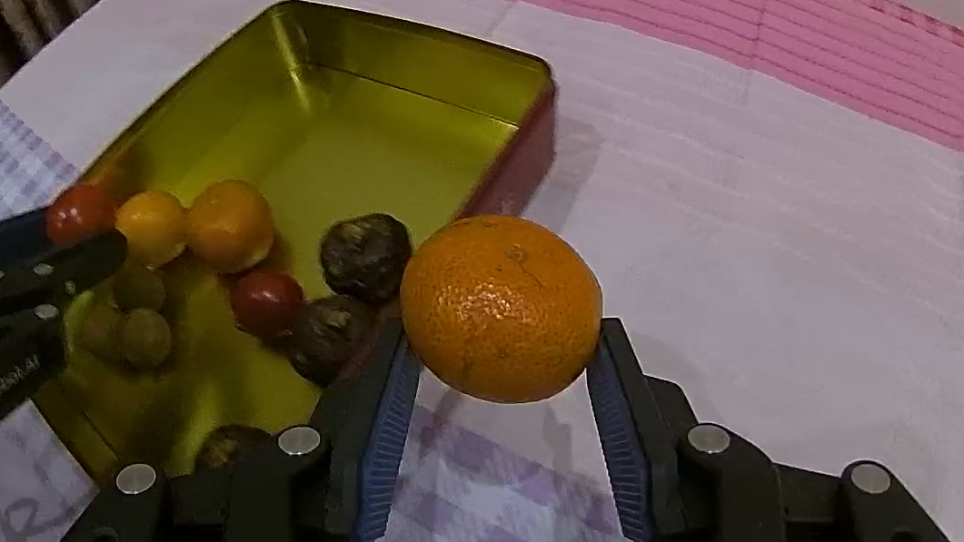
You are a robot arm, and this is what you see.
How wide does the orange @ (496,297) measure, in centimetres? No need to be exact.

4 cm

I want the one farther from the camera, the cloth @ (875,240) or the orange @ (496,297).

the cloth

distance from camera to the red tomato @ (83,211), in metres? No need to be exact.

0.16 m

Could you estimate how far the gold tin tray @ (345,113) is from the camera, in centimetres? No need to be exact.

29 cm

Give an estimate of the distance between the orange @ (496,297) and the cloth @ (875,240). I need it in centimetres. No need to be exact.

22 cm

